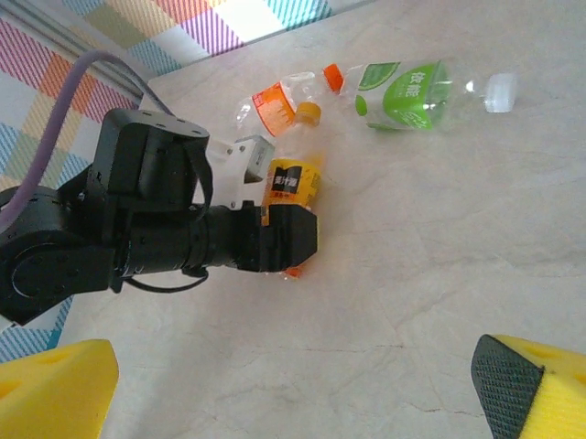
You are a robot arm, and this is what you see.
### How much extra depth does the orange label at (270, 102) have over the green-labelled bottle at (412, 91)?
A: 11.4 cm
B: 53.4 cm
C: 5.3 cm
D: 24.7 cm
A

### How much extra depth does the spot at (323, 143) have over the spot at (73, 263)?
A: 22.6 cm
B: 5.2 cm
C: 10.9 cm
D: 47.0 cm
A

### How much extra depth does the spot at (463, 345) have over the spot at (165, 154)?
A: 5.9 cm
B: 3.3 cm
A

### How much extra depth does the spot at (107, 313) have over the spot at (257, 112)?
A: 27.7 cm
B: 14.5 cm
B

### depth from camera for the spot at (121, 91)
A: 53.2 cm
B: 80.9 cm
B

